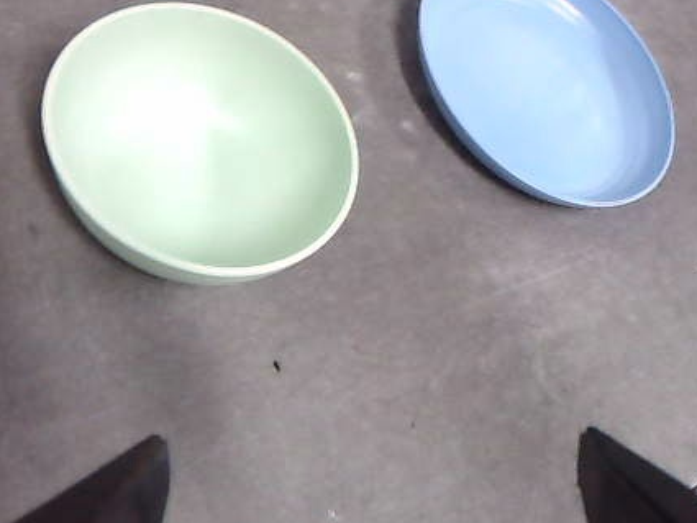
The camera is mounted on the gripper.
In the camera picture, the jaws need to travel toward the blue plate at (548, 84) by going up.
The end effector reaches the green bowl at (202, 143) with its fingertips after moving 9 cm left, 0 cm up and 27 cm forward.
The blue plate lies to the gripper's right.
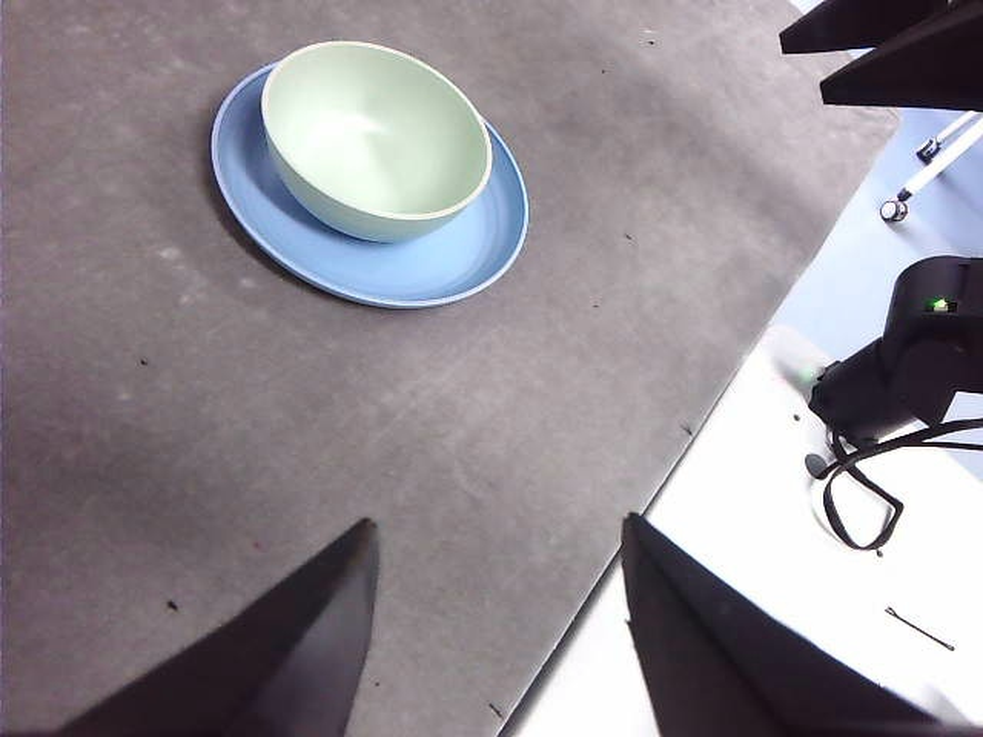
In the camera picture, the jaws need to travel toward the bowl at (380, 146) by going up.
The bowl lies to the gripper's left.
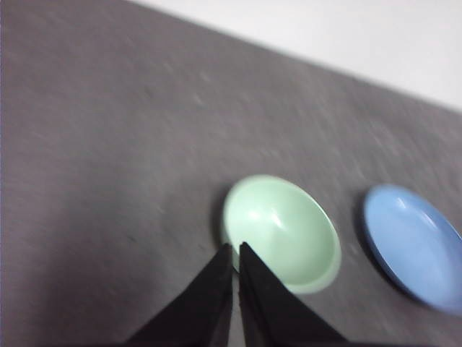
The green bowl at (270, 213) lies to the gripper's right.
